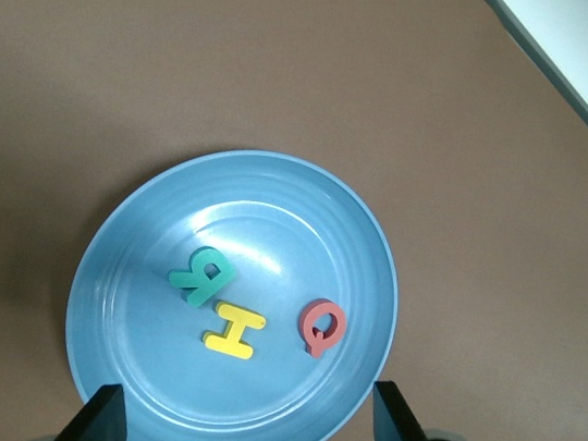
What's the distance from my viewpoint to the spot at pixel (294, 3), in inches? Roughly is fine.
10 in
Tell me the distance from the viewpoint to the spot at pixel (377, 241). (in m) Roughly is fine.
0.27 m
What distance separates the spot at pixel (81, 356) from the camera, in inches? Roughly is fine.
8 in
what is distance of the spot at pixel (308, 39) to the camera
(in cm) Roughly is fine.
26 cm
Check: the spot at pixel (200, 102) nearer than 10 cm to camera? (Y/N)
N
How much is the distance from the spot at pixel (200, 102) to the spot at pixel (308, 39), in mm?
79 mm
